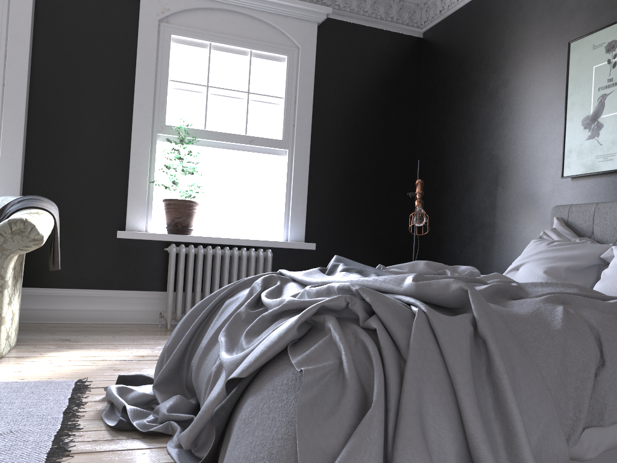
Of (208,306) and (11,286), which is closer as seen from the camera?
(208,306)

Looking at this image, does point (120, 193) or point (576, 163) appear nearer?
point (576, 163)

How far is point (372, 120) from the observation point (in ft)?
20.4

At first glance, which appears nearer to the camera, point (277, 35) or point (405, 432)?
point (405, 432)

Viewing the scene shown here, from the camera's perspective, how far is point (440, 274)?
3.23m

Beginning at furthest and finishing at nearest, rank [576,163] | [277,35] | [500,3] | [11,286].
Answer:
1. [277,35]
2. [500,3]
3. [576,163]
4. [11,286]

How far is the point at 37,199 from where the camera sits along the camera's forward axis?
4.04 m

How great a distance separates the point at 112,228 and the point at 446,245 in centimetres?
343

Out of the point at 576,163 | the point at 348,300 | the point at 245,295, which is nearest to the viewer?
the point at 348,300

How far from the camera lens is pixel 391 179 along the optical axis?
6.30 meters

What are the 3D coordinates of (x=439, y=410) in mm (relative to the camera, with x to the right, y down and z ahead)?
(369, 473, 1506)

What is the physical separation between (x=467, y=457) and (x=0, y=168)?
15.8 ft

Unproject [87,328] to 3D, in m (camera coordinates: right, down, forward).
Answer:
(-2.01, 0.79, 4.87)

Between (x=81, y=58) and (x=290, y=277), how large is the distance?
3691 millimetres

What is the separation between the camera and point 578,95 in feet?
13.4

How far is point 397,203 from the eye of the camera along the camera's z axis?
6327mm

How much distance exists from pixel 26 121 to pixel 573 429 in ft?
16.6

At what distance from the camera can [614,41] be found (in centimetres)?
381

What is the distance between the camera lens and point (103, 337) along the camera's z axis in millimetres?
4516

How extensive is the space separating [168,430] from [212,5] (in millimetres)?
4517

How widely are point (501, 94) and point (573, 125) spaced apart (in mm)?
1036

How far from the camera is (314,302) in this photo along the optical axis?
6.28 ft

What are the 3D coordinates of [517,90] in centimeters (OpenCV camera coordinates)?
(188, -136, 481)
